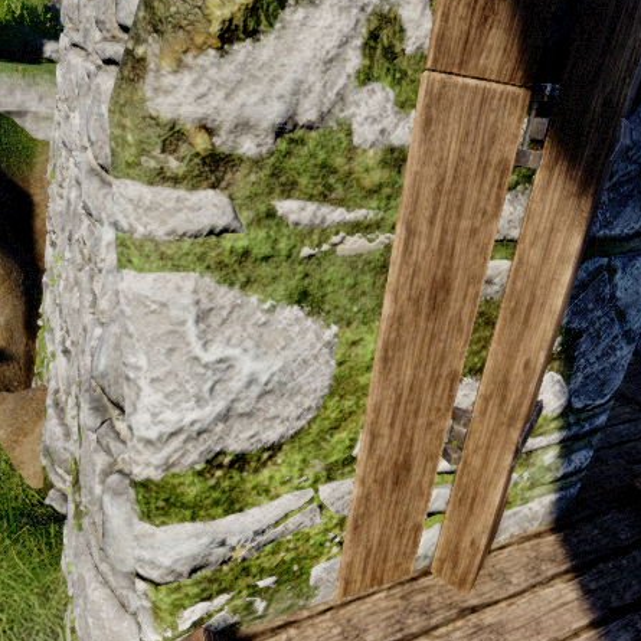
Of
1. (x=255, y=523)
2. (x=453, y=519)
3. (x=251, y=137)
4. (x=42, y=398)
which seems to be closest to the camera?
(x=251, y=137)

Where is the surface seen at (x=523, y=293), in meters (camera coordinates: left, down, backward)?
(-0.73, -0.10, -1.66)

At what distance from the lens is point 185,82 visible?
1.07 meters

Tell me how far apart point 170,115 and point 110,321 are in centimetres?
121

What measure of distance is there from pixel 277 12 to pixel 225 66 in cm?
18

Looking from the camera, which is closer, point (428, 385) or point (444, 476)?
point (428, 385)

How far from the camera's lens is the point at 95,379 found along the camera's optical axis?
6.57 ft

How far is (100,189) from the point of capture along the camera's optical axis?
114 inches

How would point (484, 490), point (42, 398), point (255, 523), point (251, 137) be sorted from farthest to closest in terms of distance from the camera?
point (42, 398), point (484, 490), point (255, 523), point (251, 137)

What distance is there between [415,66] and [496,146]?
39 centimetres

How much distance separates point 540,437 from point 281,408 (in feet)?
4.69

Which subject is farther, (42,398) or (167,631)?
(42,398)

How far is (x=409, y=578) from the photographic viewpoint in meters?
2.26

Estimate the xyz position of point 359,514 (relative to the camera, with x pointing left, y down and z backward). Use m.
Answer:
(-0.16, 0.80, -1.94)

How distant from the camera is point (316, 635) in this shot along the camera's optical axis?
1.97 meters

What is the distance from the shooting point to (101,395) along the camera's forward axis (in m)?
2.13

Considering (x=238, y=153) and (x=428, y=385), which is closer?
(x=238, y=153)

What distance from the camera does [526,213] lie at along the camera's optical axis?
1.58 metres

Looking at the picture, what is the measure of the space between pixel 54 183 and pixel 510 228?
6.49 metres

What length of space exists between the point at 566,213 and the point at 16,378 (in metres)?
5.77

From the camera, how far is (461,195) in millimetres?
1485

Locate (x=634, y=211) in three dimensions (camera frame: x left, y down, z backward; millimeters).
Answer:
(-1291, -452, -1876)

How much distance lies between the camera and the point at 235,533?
1720mm
